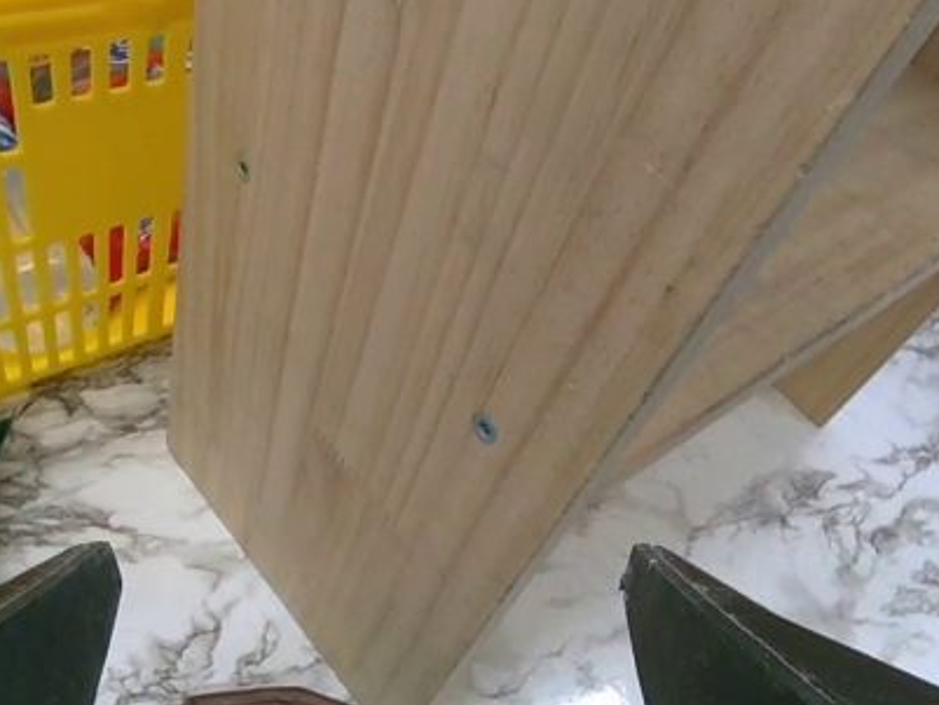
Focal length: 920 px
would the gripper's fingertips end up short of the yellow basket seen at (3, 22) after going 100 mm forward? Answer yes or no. yes
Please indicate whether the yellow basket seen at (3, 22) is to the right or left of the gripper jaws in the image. left
